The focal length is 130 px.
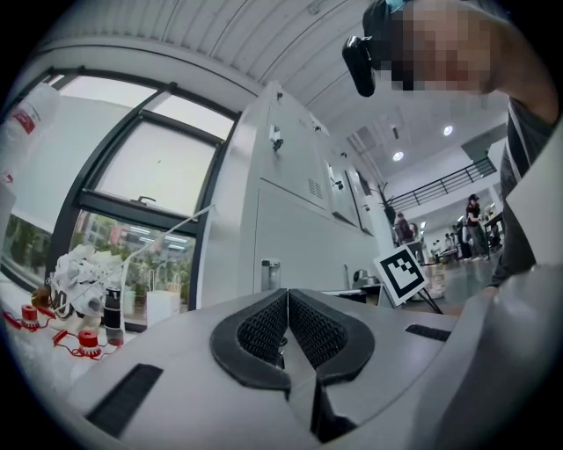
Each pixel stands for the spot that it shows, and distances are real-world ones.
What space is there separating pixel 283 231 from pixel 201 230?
0.692 metres

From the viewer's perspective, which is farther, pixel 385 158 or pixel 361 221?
pixel 385 158

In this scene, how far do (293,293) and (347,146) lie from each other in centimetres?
475.5

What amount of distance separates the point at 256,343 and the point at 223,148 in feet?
4.361

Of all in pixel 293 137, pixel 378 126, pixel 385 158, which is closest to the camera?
pixel 293 137

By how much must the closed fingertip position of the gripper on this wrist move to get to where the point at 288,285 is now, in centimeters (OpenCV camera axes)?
(0.1, 6.5, 13.7)

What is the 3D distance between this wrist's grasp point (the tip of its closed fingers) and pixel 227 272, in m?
0.164

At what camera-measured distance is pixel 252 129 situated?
0.396 meters

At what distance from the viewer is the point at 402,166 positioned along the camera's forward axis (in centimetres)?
393.5

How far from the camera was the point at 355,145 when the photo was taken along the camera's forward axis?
3.557 m

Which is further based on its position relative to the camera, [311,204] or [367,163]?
[367,163]

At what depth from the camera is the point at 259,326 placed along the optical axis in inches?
2.68

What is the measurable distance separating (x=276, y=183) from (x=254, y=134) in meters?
0.169

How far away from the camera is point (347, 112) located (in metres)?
1.223

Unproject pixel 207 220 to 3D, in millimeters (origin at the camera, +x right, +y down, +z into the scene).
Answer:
(-488, -30, 774)

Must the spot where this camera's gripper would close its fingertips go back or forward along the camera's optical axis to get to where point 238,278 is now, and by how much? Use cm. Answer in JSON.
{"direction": "forward", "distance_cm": 8.1}

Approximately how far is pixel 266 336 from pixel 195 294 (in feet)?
2.612

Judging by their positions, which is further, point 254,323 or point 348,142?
point 348,142

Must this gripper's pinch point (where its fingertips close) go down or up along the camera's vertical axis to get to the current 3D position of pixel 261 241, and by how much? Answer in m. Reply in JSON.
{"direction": "up", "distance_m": 0.023}

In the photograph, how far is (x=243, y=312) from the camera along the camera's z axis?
6.7 centimetres

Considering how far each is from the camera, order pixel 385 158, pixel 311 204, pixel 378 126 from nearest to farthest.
pixel 311 204
pixel 378 126
pixel 385 158

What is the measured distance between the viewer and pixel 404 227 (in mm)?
2350

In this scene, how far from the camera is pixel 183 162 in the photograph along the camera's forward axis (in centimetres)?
82.0

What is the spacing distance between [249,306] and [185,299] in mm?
848

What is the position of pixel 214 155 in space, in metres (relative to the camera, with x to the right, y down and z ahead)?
(-0.611, -0.610, 1.006)

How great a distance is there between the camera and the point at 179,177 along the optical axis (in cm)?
77.4

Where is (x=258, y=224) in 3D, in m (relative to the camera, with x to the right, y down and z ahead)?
(-0.049, -0.001, 0.246)
